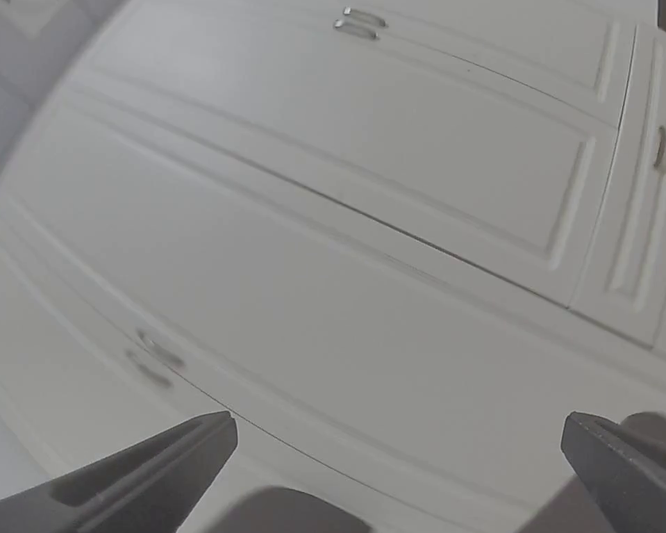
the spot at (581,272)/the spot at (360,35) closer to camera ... The spot at (581,272)
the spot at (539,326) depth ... 52.5 centimetres
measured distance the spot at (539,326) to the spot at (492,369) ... 10.6 centimetres
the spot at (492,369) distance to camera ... 52.8 centimetres
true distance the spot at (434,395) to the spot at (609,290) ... 35.4 centimetres
